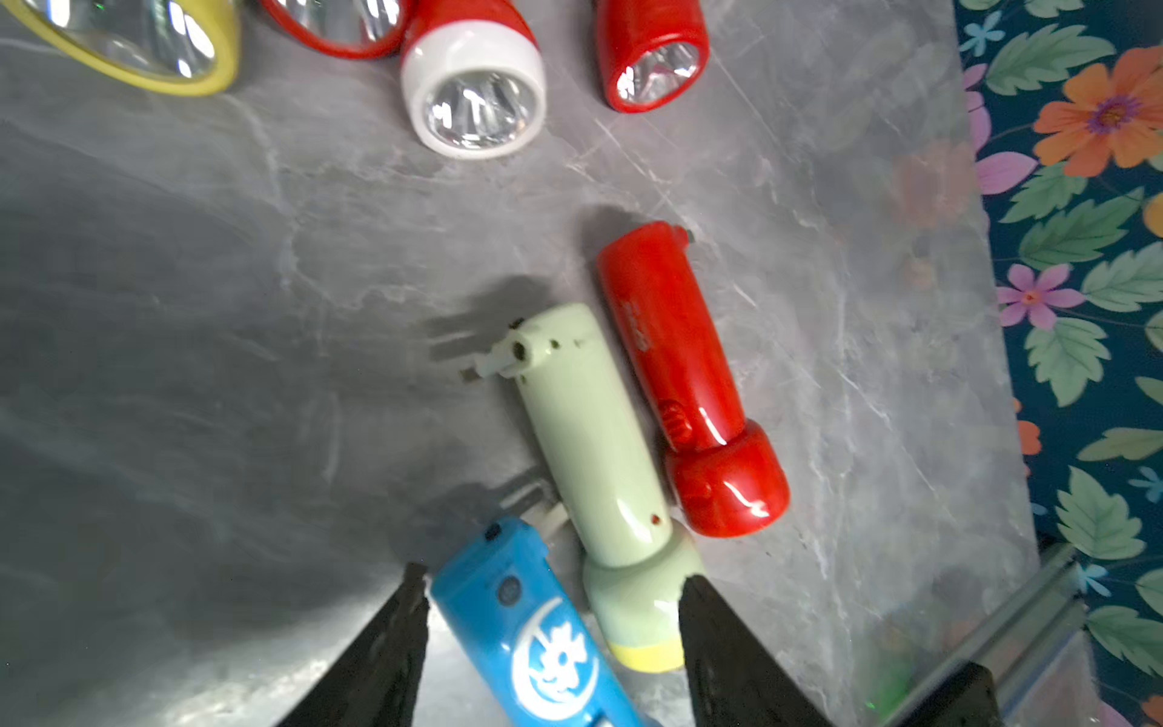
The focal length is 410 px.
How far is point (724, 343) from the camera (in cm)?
21.5
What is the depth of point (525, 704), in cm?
12.2
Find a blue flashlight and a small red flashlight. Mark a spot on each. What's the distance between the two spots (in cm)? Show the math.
Blue flashlight: at (510, 614), depth ≈ 12.4 cm
Small red flashlight: at (349, 28), depth ≈ 13.5 cm
Difference in the image plane ≈ 18.4 cm
Depth difference = 13.5 - 12.4 = 1.1 cm
Straight-line distance = √(difference in the image plane² + depth difference²) = √(18.4² + 1.1²) = 18.4 cm
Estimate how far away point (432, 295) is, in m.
0.152
